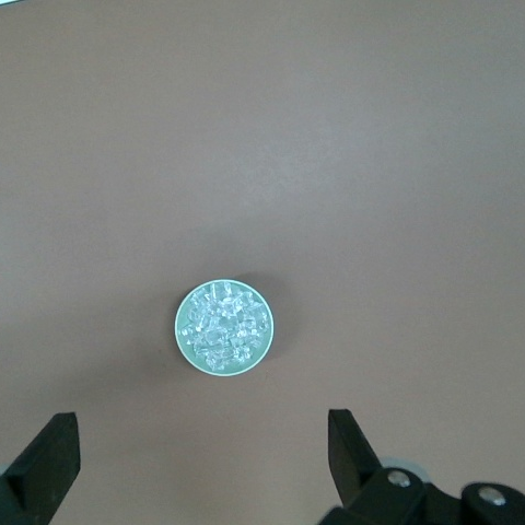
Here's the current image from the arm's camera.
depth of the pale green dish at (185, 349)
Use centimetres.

Roughly 58.2 cm.

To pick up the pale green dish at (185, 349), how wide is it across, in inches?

Around 5.3 in, I'd say.

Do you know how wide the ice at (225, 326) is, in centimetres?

11.6 cm or so.

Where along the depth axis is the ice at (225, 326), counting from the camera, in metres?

Looks like 0.588 m.

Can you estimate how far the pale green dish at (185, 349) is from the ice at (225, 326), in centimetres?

They're about 6.4 cm apart.

